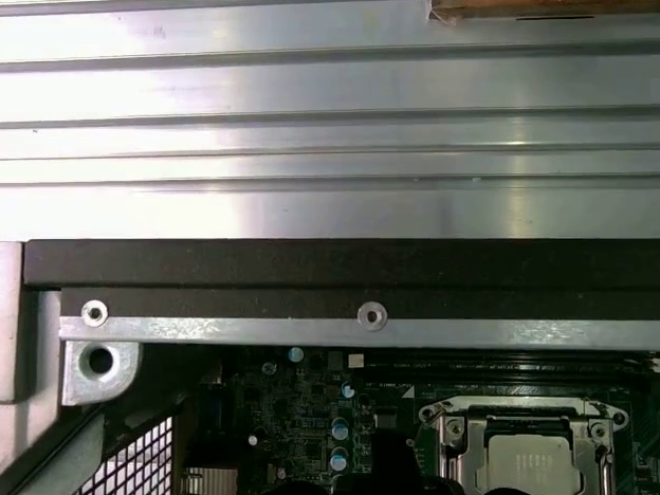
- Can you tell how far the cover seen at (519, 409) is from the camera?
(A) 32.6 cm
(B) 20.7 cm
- (B)
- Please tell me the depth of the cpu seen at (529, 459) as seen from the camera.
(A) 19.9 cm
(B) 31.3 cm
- (A)
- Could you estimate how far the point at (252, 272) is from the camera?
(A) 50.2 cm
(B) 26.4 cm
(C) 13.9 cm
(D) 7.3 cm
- (D)
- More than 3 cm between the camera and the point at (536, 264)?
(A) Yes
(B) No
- (A)
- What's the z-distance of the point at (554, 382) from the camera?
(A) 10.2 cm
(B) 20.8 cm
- (B)
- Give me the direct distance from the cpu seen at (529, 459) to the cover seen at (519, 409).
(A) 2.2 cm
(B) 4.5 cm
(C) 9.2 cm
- (A)
